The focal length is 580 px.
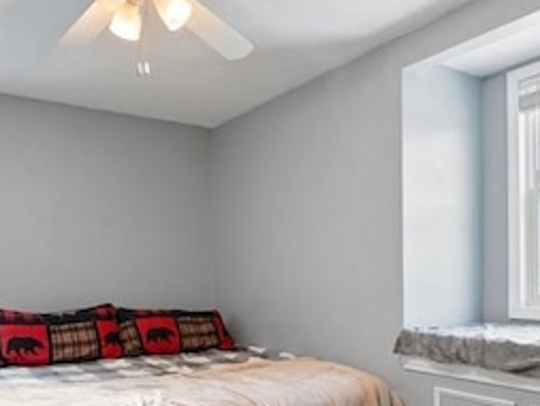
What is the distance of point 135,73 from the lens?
11.8 feet

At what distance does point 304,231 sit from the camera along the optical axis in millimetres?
3728

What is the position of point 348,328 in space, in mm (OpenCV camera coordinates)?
(451, 737, 3284)

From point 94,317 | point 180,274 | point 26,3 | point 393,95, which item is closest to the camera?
point 26,3

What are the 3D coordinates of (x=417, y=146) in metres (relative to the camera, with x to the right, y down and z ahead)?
(0.76, -0.27, 3.08)

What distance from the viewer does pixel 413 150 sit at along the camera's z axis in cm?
307

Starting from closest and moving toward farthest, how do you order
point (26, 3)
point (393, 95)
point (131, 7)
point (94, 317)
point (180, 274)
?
point (131, 7)
point (26, 3)
point (393, 95)
point (94, 317)
point (180, 274)

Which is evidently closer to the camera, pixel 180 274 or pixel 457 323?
pixel 457 323

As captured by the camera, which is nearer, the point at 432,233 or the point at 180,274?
the point at 432,233

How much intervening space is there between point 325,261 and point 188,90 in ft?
4.81

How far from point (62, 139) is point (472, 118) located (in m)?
2.74

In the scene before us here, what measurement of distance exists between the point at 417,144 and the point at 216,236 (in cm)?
209

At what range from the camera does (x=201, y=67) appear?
3.52 metres

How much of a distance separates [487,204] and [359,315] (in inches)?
37.0

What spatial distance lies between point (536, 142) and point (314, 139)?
4.13 feet

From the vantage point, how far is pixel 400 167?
3044 millimetres

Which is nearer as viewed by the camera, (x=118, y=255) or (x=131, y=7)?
(x=131, y=7)

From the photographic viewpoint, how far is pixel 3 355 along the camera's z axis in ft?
10.5

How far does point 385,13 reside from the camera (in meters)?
2.87

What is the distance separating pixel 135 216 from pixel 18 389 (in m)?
2.06

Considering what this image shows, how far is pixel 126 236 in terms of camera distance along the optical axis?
4.35 metres

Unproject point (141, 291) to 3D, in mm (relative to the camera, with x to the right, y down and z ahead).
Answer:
(-1001, 706, 4374)

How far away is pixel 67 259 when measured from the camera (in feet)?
13.4
